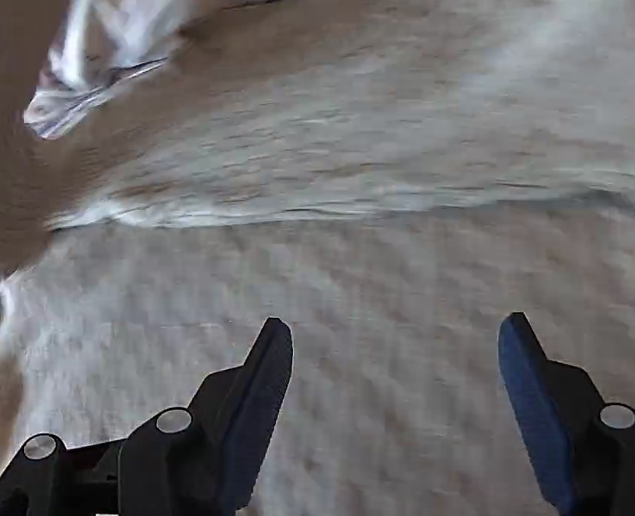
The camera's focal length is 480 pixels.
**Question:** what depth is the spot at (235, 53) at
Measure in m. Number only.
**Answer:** 0.307

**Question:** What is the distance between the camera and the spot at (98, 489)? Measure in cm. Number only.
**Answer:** 7.5

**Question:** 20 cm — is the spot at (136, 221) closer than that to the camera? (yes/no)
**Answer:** no

